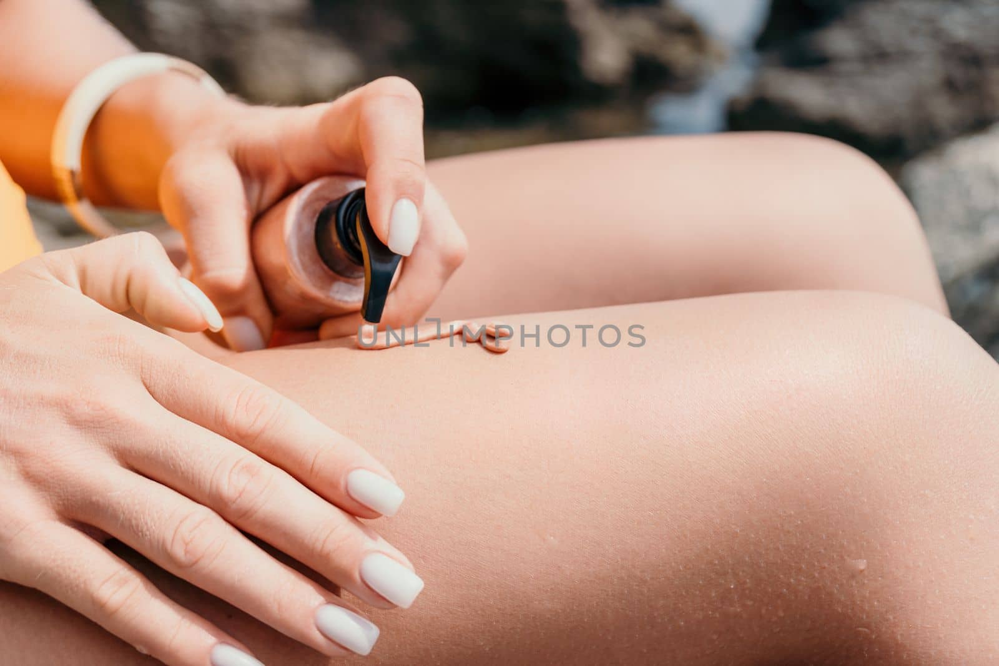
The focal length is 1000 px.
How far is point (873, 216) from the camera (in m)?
0.37
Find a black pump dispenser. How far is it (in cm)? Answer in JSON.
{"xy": [357, 249], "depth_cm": 28.1}
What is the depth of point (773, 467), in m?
0.25
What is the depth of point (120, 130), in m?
0.35
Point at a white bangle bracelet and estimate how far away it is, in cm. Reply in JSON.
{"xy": [86, 113], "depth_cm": 34.8}
